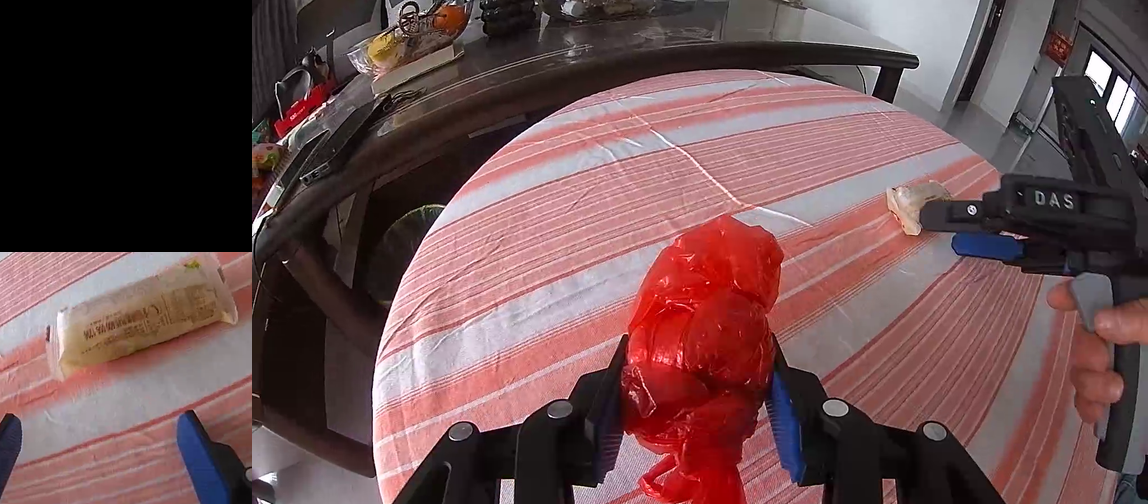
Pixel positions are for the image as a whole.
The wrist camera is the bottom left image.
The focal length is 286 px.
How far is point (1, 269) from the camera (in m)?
0.25
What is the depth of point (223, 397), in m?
0.12
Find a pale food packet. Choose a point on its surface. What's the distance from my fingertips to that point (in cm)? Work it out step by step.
Where the fingertips would meet: pixel (99, 429), depth ≈ 12.9 cm
Pale food packet: pixel (144, 322), depth ≈ 13.4 cm
Ahead = object depth - fingertip depth = 13.4 - 12.9 = 0.5 cm
Right of the fingertips ≈ 2.1 cm
Down from the fingertips ≈ -5.0 cm
Total distance = √(ahead² + right² + down²) = √(0.5² + 2.1² + (-5.0)²) = 5.4 cm
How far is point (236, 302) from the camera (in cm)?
13.6
